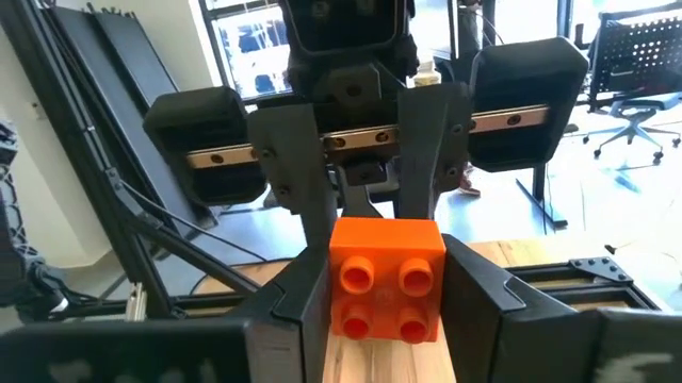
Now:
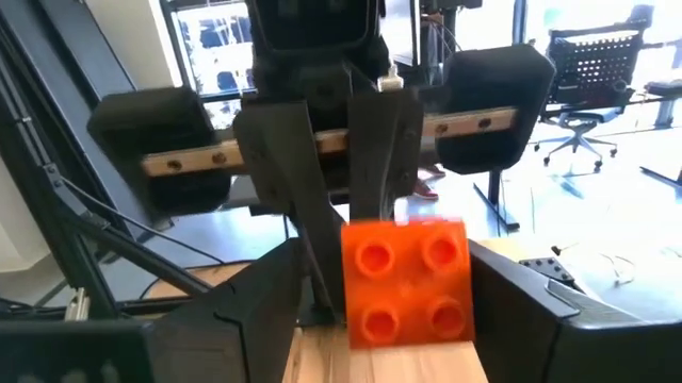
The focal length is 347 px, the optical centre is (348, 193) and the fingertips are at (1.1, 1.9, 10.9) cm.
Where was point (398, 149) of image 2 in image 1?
[445, 144]
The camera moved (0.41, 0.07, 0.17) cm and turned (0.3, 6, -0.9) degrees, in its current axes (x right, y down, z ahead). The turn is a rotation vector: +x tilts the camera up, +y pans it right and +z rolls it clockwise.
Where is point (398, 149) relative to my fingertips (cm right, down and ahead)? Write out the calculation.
In image 1: (445, 144)
Lens distortion: small
Without the rotation = (445, 144) rotated by (-0.3, -6, 0.9) degrees = (407, 148)
Disparity in x = 407 - 398 = 9 px, too small to triangulate
Depth by eye: about 14.1 cm
Right of the camera = (x - centre x) * depth / focal length = (398 - 348) * 14.1 / 347 = 2.0 cm
Down from the camera = (y - centre y) * depth / focal length = (149 - 193) * 14.1 / 347 = -1.8 cm
From the fingertips = (right, down, depth) - fingertips = (2.0, -1.8, 14.1) - (1.1, 1.9, 10.9) = (0.9, -3.7, 3.2) cm
Between the fingers? no
